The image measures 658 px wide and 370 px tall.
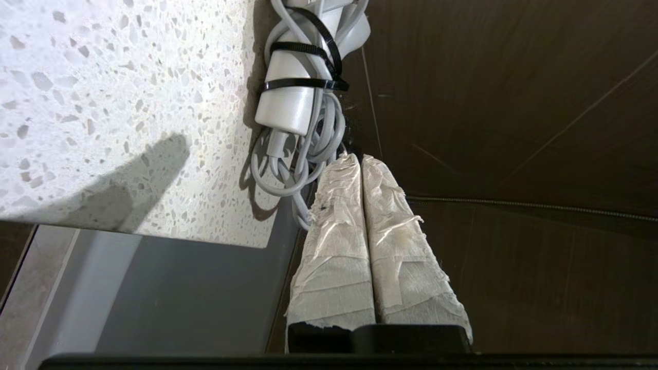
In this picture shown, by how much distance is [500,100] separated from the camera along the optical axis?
46.4 cm

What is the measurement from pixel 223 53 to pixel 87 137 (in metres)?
0.09

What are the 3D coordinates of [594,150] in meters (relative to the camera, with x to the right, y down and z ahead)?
(0.422, -0.056, 0.523)

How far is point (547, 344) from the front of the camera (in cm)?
94.2

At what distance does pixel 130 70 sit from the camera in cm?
13.2

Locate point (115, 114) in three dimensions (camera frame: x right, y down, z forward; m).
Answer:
(-0.084, -0.028, 0.130)

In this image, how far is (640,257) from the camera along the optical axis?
0.94 meters

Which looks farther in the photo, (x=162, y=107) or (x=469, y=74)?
(x=469, y=74)

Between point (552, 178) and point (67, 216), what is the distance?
0.77 metres

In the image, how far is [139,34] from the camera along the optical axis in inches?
5.18

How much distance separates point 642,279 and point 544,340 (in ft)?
1.06

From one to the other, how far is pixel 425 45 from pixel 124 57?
1.165 feet

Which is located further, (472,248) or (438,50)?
(472,248)

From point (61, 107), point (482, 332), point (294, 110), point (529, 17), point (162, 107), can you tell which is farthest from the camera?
point (482, 332)

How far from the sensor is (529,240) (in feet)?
3.31

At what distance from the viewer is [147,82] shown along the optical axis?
5.55 inches

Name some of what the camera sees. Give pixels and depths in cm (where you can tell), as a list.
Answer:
- cord (303, 159)
- hair dryer (293, 92): 20.5 cm
- dark tie (308, 67)

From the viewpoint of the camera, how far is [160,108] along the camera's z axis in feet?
0.49
